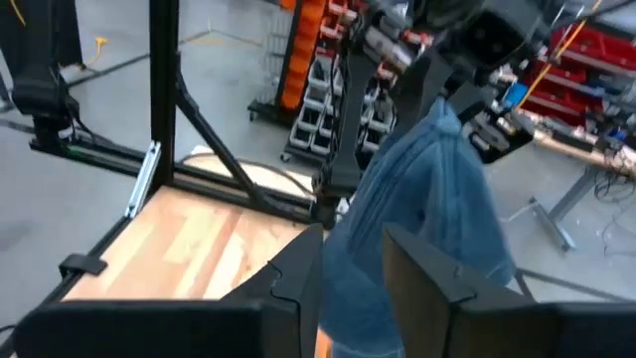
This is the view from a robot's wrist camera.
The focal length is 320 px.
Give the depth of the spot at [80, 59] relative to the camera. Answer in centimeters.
286.2 cm

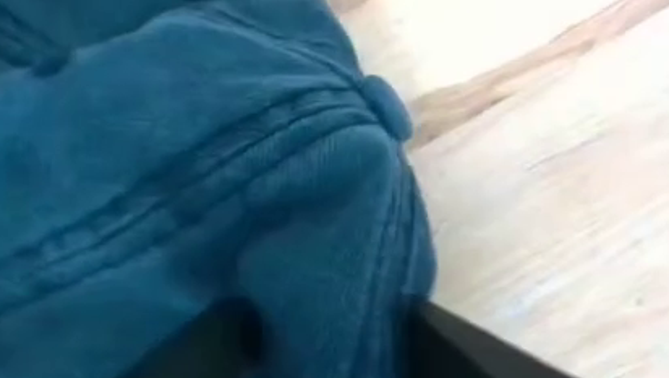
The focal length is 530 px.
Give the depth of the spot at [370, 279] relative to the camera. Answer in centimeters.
10.4 cm

